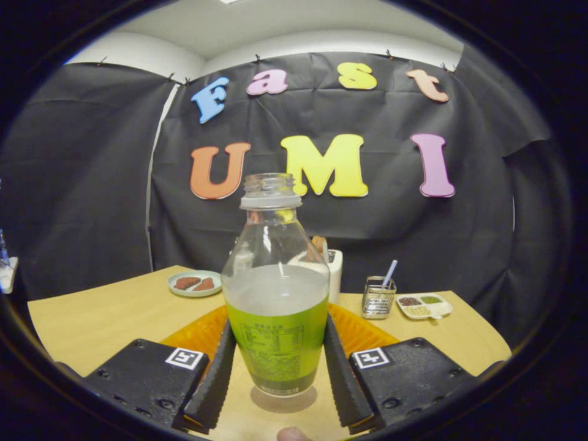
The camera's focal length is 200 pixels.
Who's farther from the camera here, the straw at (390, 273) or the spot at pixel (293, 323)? the straw at (390, 273)
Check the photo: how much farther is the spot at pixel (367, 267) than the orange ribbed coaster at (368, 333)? approximately 0.594 m
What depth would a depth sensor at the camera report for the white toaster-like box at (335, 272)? approximately 0.423 m
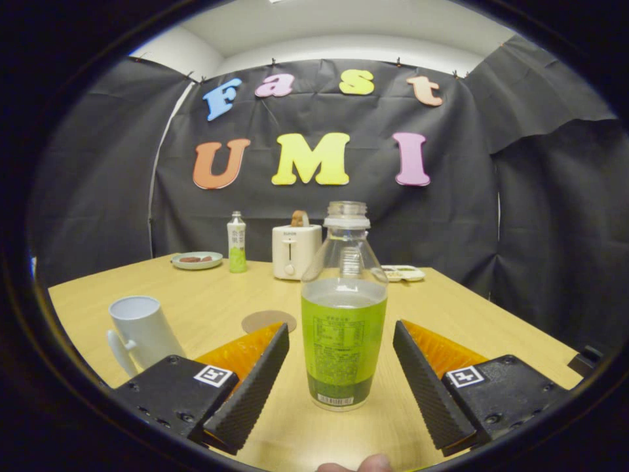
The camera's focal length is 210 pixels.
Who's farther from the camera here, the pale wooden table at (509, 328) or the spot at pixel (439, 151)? the spot at pixel (439, 151)
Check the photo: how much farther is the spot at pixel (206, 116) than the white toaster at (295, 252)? approximately 0.360 m
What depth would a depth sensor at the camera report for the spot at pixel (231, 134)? approximately 0.928 m
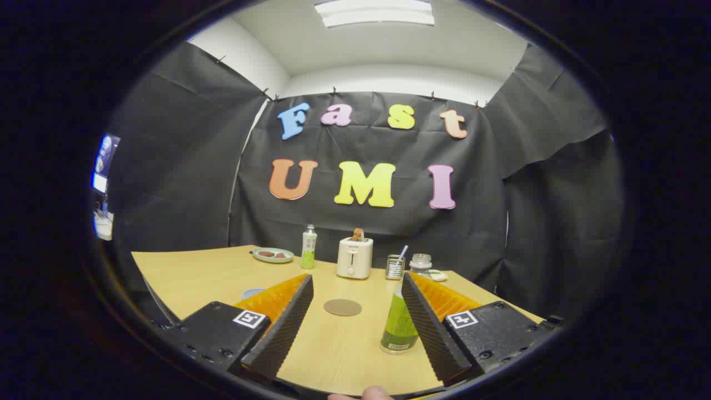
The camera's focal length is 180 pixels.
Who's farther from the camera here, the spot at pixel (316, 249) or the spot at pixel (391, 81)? the spot at pixel (391, 81)
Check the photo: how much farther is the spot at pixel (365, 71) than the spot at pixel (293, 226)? approximately 0.381 m
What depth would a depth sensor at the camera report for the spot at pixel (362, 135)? approximately 1.093 m
